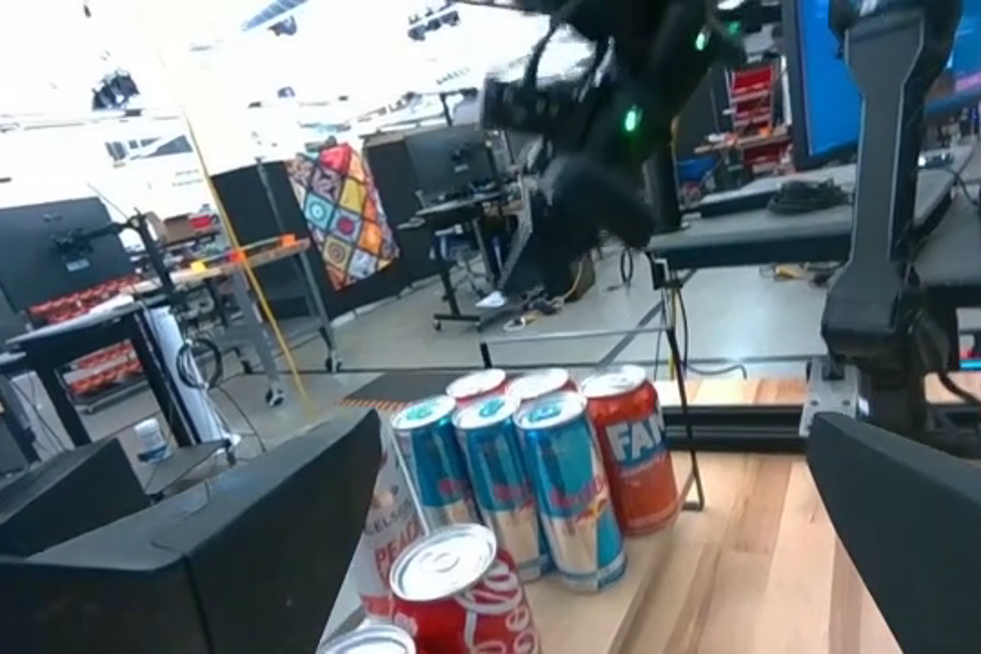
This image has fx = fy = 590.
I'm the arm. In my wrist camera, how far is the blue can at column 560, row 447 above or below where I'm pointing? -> 14.7 cm down
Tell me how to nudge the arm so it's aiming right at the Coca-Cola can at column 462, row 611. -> 4.7 cm to the left and 15.4 cm down
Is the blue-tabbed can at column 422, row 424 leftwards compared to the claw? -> yes
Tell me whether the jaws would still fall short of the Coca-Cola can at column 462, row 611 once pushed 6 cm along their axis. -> yes
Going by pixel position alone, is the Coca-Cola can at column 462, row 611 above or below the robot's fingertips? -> below
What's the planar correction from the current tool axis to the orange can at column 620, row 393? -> 4.6 cm to the right and 13.6 cm down
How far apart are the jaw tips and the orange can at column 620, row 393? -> 33.1 cm
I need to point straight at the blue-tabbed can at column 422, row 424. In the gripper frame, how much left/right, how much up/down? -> 10.1 cm to the left and 15.8 cm down
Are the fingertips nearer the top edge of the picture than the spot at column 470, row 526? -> yes
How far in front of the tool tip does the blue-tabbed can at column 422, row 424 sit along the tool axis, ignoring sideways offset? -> 29.1 cm
